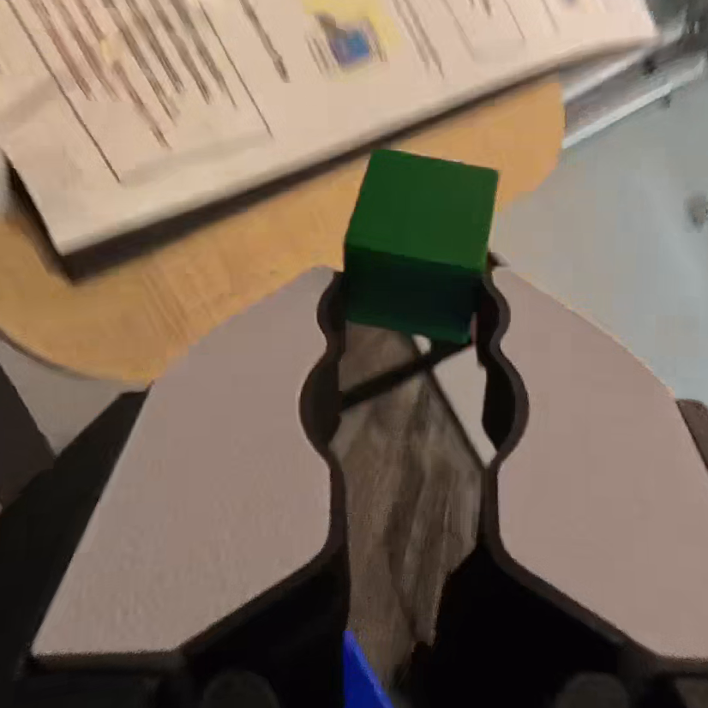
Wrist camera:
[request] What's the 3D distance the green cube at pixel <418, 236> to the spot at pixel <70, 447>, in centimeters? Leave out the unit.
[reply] 6.4
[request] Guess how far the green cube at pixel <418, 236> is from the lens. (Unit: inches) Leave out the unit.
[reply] 4.7
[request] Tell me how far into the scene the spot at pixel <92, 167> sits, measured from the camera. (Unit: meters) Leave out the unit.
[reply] 0.184
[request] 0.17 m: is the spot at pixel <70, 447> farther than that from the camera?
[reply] no
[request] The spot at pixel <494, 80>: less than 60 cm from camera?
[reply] yes
